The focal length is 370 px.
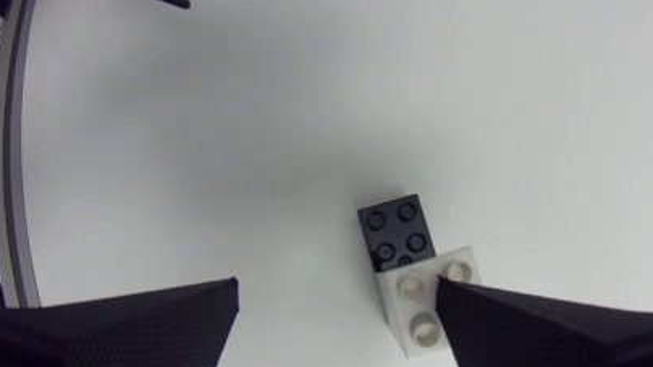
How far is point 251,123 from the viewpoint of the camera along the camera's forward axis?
0.222m

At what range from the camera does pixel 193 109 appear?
0.231m

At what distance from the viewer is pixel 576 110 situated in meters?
0.192

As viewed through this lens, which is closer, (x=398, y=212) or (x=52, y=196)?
(x=398, y=212)

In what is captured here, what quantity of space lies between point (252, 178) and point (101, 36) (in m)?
0.215

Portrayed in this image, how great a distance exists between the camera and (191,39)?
0.808ft

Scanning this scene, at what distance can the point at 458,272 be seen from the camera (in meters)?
0.115

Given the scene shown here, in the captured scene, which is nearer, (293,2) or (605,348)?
(605,348)

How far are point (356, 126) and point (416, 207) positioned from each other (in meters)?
0.063

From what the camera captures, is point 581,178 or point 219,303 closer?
point 219,303

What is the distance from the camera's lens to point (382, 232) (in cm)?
17.7

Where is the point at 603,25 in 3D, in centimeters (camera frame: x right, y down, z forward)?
(20.8, -12.3, 20.2)

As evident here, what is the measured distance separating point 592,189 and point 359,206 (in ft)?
0.471

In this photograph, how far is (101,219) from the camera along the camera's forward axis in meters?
0.225

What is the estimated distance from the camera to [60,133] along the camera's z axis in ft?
0.825

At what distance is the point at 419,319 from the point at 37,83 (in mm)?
387

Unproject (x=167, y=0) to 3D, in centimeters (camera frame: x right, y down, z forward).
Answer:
(-6.9, -7.9, 13.5)

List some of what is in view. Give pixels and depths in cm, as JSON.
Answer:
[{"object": "black brick", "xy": [391, 230], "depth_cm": 17.7}, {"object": "white brick", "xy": [416, 309], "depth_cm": 11.1}]
